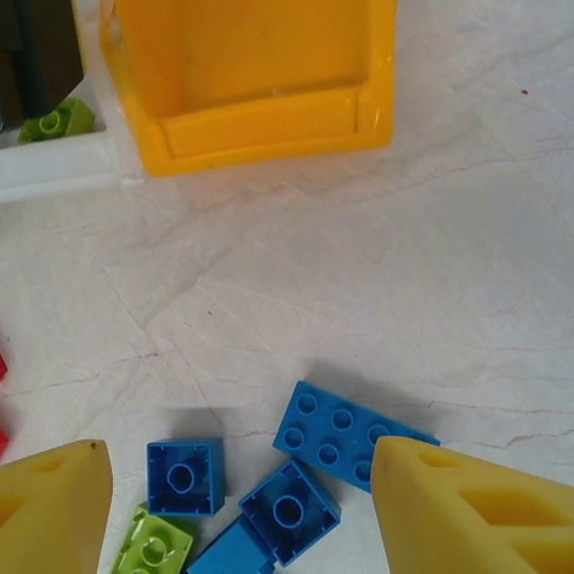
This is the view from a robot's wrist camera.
Q1. Suppose the image were accidentally flipped top-to-bottom. On which side of centre would the white container at pixel <21, 165> then be, right or left?
A1. left

Q2. If a spotlight crossed the photo starting at the left edge, would it light the white container at pixel <21, 165> before or after lighting the centre?
A2. before

